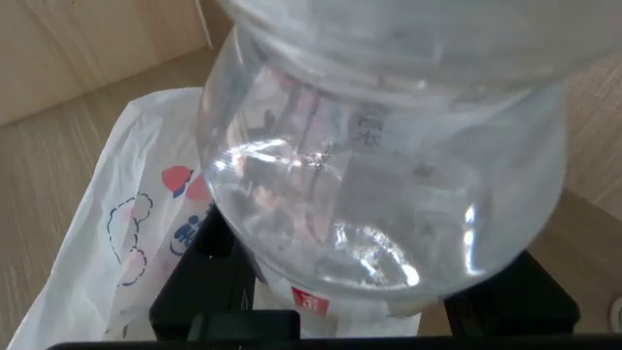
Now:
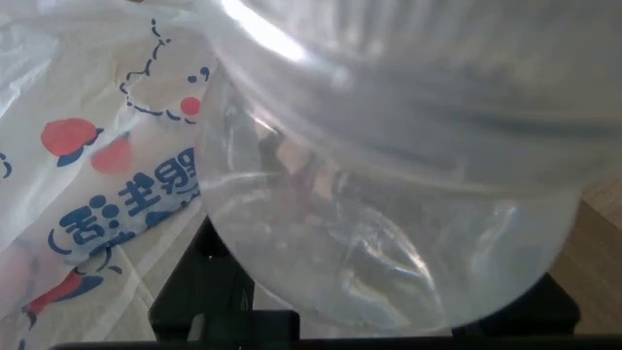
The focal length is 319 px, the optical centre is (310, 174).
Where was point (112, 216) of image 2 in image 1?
hidden
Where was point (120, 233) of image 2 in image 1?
hidden
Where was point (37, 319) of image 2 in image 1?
hidden
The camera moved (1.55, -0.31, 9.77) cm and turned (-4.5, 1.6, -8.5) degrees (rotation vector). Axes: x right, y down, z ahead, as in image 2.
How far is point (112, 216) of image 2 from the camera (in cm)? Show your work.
Match in image 1: hidden, so can't triangulate
Depth by eye: about 18.9 cm
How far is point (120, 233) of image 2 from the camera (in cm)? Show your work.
Match in image 1: hidden, so can't triangulate
Depth by eye: about 19.1 cm
